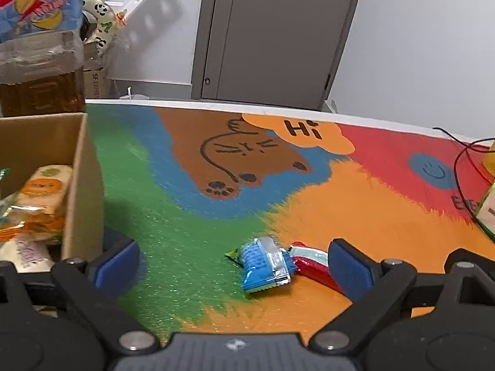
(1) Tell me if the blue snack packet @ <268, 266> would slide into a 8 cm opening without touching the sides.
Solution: yes
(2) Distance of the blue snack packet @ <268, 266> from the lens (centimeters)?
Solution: 24.6 cm
